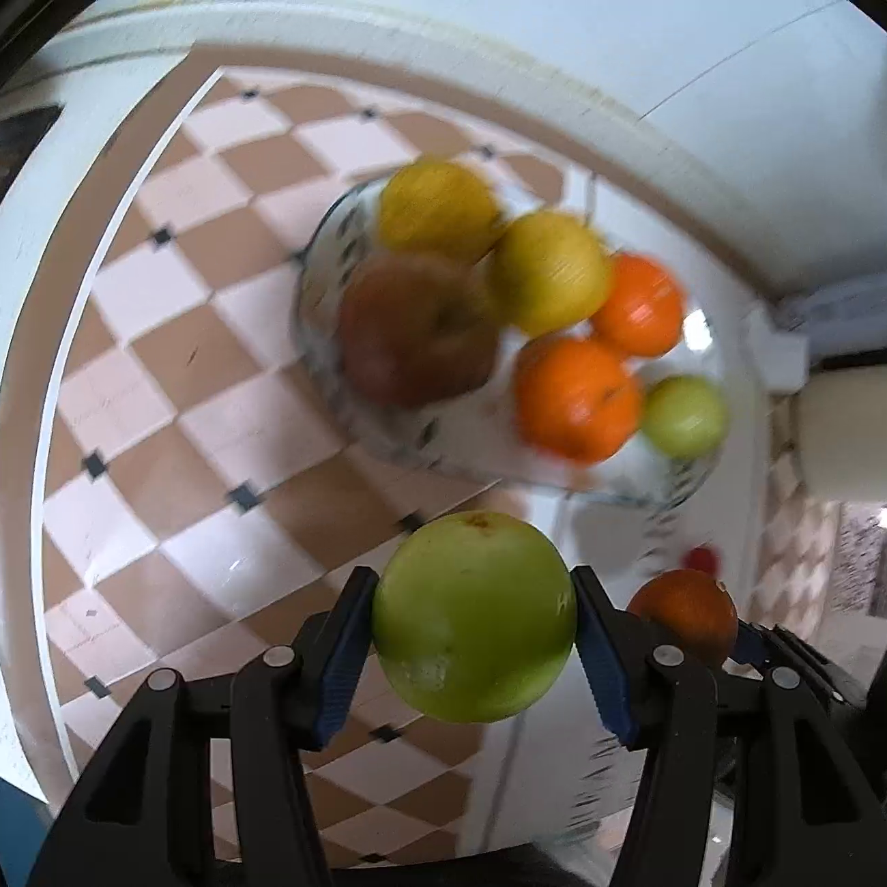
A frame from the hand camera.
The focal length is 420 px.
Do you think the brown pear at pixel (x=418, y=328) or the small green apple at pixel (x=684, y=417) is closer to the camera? brown pear
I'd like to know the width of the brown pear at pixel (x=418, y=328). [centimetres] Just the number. 6.2
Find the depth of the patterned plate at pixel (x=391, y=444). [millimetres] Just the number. 175
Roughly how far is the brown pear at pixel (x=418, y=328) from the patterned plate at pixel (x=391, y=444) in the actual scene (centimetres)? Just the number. 5.5
